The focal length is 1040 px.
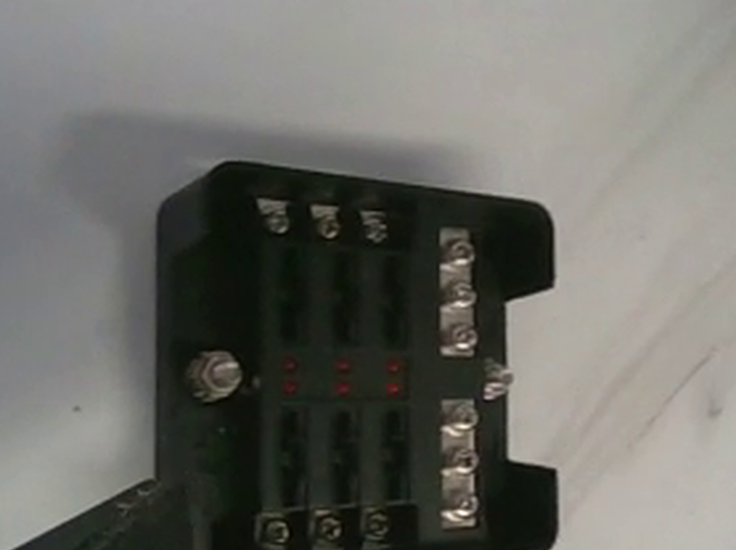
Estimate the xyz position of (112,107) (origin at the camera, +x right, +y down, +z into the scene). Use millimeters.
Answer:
(-55, -36, 236)

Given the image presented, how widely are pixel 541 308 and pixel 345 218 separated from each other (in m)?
0.083

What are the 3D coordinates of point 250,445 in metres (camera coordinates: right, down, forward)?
(-0.024, 0.035, 0.213)

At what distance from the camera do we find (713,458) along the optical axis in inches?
12.28

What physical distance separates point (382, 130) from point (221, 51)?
0.145 feet

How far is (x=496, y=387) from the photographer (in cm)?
24.6

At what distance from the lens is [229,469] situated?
0.212m

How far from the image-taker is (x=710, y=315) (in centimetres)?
31.8

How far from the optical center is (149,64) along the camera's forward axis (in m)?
0.241

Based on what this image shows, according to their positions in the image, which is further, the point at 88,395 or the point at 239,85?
the point at 239,85

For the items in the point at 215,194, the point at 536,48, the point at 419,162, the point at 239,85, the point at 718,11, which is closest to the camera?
the point at 215,194

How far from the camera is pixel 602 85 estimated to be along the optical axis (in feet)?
1.003

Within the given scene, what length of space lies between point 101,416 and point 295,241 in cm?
5.6

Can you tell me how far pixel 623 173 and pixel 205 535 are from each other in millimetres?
167

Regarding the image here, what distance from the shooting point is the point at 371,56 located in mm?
269

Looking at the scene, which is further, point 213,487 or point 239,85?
point 239,85

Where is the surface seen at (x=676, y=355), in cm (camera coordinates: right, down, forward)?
(9.4, 2.5, 30.9)

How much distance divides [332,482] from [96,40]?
108mm

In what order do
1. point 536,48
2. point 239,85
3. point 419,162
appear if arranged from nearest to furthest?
point 239,85 → point 419,162 → point 536,48

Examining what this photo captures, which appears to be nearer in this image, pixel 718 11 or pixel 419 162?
pixel 419 162

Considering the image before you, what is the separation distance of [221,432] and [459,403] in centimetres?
5.7

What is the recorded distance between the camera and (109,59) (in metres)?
0.237

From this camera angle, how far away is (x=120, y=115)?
9.33 inches
